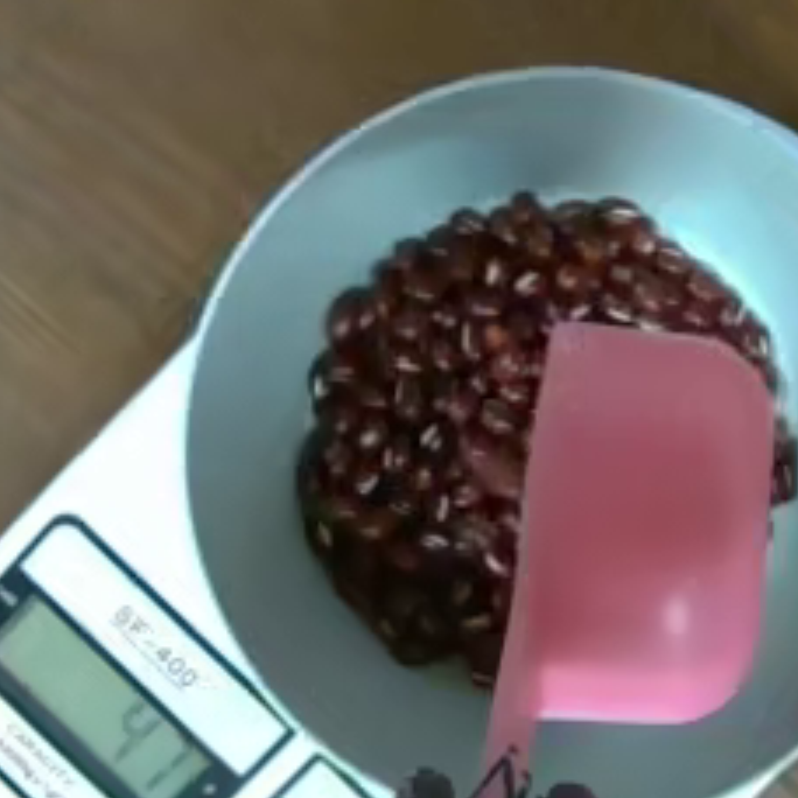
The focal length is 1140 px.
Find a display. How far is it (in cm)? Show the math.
Position in the image: (75, 684)
Edge pixels: (10, 621), (184, 789)
Size in pixels = √((184 − 10)² + (789 − 621)²) = 242 px
Real size ≈ 5.2 cm
Distance = focal length × real size ÷ size in pixels = 1140 × 5.2 ÷ 242 = 24.5 cm
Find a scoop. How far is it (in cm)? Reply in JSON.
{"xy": [635, 628], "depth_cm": 11.4}
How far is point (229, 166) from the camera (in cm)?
26.1
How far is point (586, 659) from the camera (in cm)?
11.5
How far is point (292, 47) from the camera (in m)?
0.262
